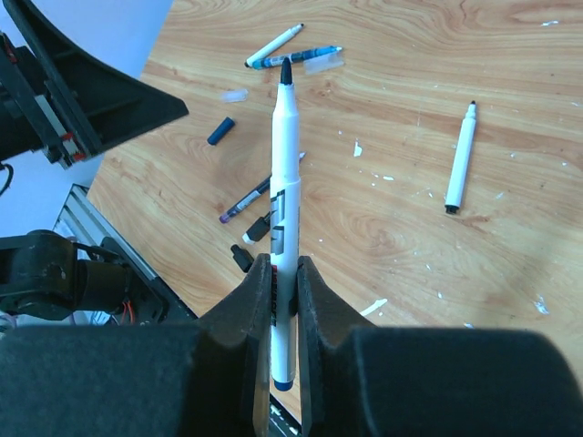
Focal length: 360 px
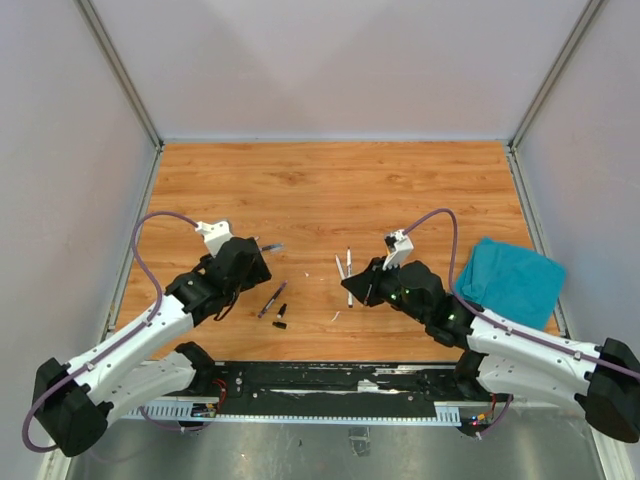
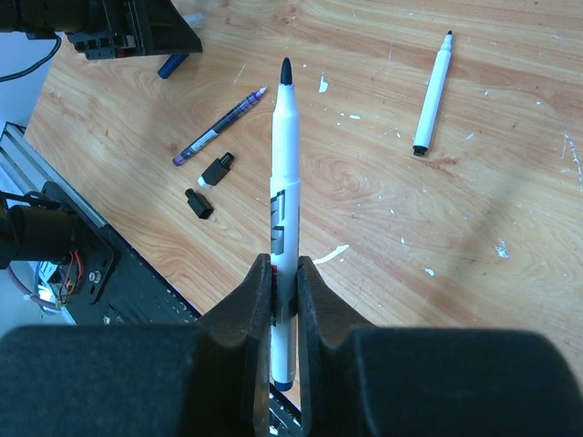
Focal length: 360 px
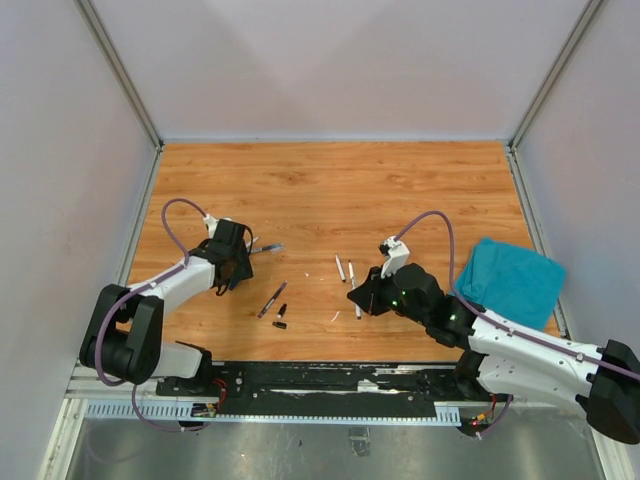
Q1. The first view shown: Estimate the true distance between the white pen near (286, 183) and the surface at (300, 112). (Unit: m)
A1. 0.272 m

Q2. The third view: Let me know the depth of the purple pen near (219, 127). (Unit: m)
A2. 0.330 m

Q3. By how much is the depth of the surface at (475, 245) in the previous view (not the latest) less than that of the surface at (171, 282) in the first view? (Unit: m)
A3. 0.211 m

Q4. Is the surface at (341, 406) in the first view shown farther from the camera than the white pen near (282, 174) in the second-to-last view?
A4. no

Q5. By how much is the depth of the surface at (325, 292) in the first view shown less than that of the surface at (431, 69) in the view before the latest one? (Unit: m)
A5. 0.141 m

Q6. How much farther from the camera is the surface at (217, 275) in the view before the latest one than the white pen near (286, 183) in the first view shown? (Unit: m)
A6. 0.206 m

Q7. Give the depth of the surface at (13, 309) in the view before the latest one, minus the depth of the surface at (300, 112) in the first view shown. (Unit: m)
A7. 0.132 m

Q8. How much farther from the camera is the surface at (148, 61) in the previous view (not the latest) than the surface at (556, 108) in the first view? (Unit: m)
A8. 0.183 m

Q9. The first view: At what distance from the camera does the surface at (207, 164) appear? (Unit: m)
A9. 0.440 m

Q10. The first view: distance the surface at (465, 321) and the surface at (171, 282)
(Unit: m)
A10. 0.323 m

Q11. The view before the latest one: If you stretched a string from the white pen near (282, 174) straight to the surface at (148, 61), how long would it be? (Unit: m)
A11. 0.385 m

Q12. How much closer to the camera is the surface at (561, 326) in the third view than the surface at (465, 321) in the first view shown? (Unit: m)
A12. 0.044 m

